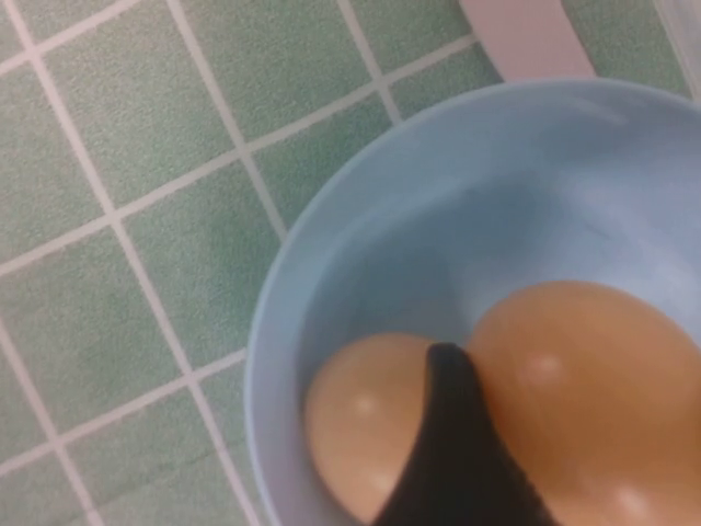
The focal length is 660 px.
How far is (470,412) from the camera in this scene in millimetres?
91

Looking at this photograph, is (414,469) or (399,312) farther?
(399,312)

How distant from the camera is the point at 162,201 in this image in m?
0.187

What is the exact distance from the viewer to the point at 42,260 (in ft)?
0.623

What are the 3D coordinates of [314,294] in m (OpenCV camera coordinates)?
(-0.007, 0.006, 0.168)

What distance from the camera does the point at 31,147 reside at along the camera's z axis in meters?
0.189

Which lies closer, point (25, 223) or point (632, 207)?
point (632, 207)

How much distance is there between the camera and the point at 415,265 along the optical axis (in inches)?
6.99

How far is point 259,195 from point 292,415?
0.064 m

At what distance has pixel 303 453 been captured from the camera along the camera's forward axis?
0.505ft

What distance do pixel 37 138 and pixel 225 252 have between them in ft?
0.205

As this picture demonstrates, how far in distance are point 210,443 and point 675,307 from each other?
0.129 metres

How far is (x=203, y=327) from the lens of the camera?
0.187m

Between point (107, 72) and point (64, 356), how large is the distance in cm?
8.1

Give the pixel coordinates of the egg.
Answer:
[592, 384]

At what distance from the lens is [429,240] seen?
0.177 metres

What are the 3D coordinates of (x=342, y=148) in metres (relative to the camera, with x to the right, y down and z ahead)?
(0.000, -0.034, 0.183)
